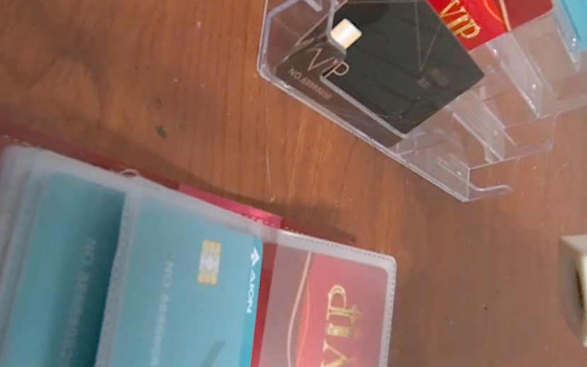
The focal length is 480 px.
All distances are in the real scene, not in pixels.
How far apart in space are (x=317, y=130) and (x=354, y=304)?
68 mm

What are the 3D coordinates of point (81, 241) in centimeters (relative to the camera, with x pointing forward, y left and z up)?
(10.4, 4.5, -1.2)

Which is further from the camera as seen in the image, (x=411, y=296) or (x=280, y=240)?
(x=411, y=296)

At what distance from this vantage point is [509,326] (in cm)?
37.3

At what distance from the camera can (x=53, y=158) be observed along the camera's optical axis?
0.10 m

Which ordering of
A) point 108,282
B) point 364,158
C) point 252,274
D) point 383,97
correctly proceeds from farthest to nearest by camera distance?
point 364,158 > point 383,97 > point 252,274 > point 108,282

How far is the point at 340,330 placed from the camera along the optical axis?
0.17 metres

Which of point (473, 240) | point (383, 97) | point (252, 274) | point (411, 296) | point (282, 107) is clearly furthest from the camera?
point (473, 240)

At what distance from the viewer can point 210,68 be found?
0.515ft

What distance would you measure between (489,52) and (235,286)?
0.16 m

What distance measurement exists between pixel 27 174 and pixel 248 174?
0.08 metres

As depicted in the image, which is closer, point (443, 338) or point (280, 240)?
point (280, 240)

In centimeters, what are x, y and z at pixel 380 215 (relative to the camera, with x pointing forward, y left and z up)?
(23.2, -4.3, -1.5)

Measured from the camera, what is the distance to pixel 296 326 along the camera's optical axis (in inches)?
6.11

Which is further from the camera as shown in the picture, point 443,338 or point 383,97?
point 443,338

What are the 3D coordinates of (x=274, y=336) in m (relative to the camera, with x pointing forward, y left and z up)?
(0.149, 0.006, -0.045)

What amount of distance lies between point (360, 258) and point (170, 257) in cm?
8.0

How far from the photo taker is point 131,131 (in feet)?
0.44

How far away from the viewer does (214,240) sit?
129 millimetres

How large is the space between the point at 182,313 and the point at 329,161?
101 mm

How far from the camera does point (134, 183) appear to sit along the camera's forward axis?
11.5 cm

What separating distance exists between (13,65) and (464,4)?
0.16 m

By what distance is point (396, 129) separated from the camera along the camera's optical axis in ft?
0.72
